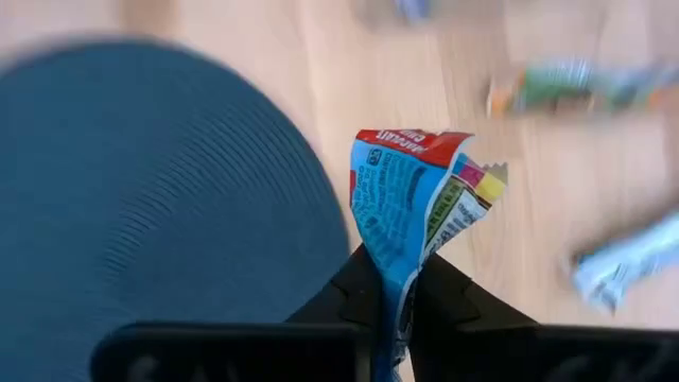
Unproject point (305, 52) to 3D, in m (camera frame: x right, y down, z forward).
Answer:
(-0.027, -0.101, 0.244)

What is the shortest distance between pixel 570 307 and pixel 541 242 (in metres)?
0.05

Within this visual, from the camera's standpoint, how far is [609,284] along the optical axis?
213 millimetres

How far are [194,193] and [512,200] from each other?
225 millimetres

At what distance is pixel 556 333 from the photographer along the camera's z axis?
34mm

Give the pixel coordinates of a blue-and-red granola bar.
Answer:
(413, 196)

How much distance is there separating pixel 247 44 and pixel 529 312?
0.28m

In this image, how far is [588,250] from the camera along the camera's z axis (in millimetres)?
231

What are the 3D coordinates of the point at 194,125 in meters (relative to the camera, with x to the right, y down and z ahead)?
(-0.106, -0.049, 0.246)

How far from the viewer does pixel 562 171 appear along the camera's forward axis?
0.23 meters

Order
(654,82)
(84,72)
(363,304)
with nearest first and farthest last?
1. (363,304)
2. (654,82)
3. (84,72)

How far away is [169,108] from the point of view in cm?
24.7

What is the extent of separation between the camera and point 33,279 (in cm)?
25.3

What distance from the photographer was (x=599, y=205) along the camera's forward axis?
0.23 meters

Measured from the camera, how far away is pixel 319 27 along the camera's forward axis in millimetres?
243

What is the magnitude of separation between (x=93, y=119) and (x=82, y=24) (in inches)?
2.82

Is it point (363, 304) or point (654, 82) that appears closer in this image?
point (363, 304)

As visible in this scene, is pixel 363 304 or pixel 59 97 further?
pixel 59 97
